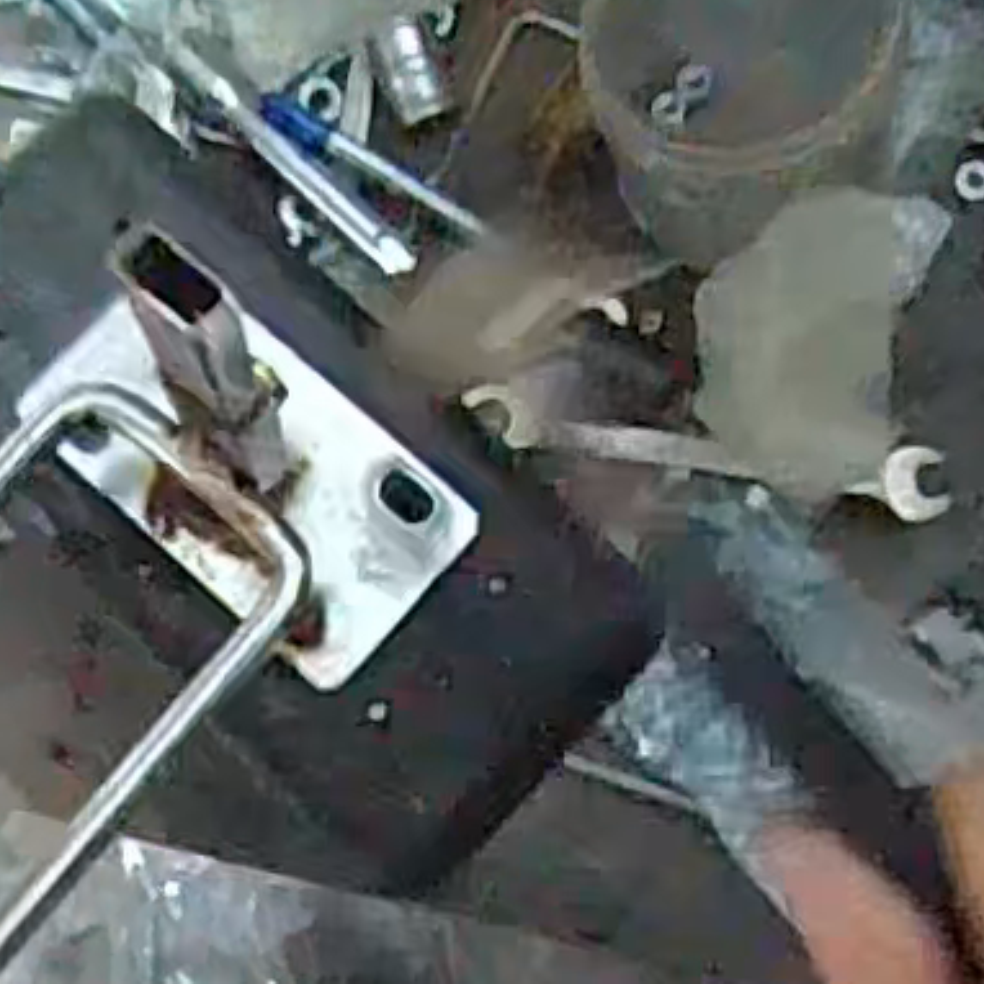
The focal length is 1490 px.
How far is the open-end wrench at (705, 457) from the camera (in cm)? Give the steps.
Edge pixels: (487, 427), (949, 494)
True size across the line of sight ≈ 16.1 cm
Apparent size = √((949 − 487)² + (494 − 427)²) = 467 px
Depth = focal length × true size / apparent size = 1490 × 16.1 / 467 = 51.4 cm
